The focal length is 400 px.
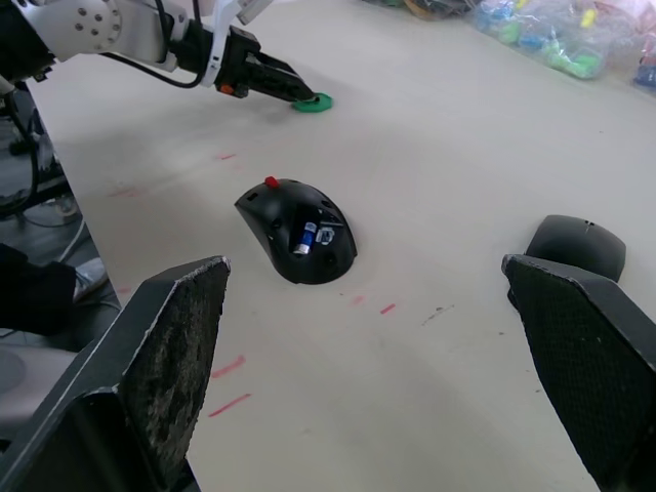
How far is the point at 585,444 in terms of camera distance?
71 mm

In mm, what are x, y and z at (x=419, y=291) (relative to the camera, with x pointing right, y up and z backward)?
(57, -33, -258)

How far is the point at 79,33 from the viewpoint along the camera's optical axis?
326 millimetres

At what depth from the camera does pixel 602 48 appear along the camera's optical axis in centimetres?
52.0

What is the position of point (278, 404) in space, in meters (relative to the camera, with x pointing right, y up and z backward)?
(-0.027, -0.085, -0.206)

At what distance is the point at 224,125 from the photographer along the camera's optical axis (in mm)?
427

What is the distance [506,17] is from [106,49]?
59.9 cm

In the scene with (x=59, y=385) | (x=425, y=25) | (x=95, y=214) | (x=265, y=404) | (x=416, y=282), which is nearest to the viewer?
(x=59, y=385)

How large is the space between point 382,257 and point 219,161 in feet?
0.62

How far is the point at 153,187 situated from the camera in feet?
1.15

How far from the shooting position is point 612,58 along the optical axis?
508 millimetres

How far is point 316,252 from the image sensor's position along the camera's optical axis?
0.855 feet

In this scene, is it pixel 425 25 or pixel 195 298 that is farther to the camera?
pixel 425 25

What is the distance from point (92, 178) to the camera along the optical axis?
360mm

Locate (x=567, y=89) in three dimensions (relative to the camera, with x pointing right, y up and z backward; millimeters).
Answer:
(287, 182, -483)

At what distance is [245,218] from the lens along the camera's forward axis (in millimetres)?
295

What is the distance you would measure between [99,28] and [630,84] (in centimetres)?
58.5

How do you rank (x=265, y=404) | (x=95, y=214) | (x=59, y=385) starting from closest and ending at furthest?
(x=59, y=385)
(x=265, y=404)
(x=95, y=214)

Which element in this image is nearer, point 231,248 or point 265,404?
point 265,404

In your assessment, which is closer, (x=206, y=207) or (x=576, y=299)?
(x=576, y=299)

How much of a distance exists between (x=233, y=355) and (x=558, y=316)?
0.19 metres

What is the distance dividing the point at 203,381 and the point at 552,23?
0.70 metres

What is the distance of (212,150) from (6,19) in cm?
17.8
